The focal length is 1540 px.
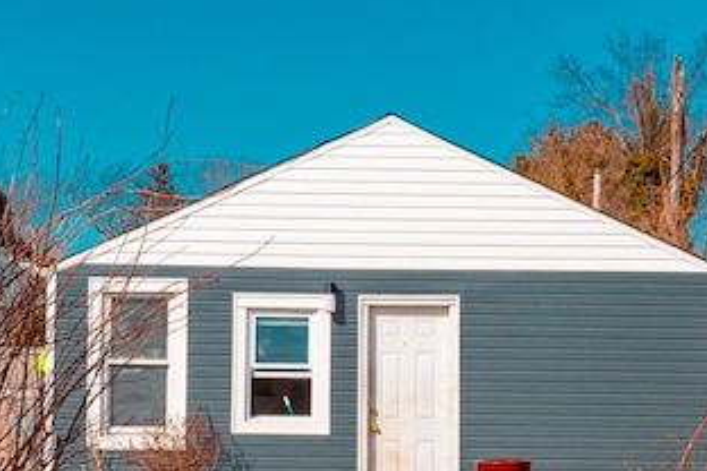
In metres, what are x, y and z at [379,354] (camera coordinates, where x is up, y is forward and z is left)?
(-1.10, 14.25, -0.24)

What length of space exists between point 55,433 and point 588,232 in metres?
10.3

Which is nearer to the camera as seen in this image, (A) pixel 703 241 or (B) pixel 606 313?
(B) pixel 606 313

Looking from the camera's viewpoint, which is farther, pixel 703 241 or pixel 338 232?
pixel 703 241

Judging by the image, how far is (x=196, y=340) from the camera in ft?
46.3

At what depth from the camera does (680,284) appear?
46.7ft

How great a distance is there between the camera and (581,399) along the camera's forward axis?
14155 millimetres

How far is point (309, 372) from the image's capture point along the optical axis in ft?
46.4

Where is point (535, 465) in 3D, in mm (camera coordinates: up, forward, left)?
(-2122, 14063, -1683)

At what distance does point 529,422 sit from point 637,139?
771 inches

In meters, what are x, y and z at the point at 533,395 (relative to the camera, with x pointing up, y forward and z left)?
(-1.48, 14.16, -1.67)

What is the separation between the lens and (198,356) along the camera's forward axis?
1411cm

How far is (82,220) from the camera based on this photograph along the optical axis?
4.47 metres

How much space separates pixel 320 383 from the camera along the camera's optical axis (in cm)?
1408

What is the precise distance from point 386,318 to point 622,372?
88.6 inches

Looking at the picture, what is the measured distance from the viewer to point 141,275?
13306 millimetres

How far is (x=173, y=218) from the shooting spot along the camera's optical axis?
547 inches

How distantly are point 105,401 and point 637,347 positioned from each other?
16.1 ft

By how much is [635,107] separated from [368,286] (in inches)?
793

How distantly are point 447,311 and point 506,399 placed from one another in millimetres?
987
